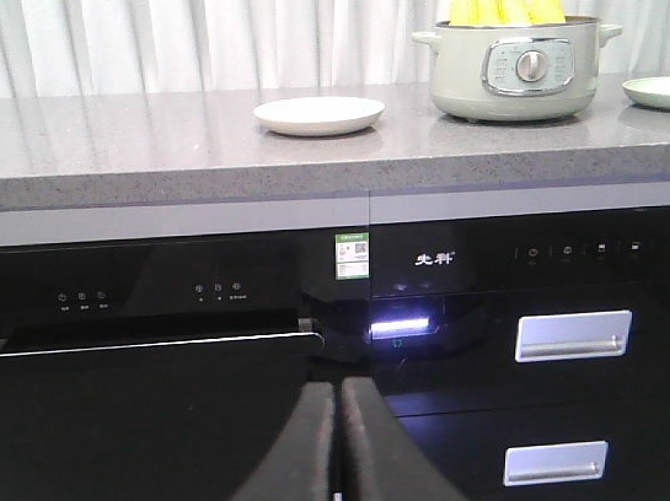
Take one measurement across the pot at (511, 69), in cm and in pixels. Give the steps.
True size ~ 23.1 cm
Opposite edges: (431, 73), (596, 66)
Apparent size = sqrt((596 - 431)**2 + (73 - 66)**2) = 165 px
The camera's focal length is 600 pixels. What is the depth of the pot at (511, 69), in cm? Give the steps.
Distance = focal length * true size / apparent size = 600 * 23.1 / 165 = 84.0 cm
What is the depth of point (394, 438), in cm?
9.2
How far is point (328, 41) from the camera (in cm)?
128.5
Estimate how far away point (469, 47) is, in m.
0.84
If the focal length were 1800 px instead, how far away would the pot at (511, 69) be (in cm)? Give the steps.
Distance = focal length * true size / apparent size = 1800 * 23.1 / 165 = 252.0 cm
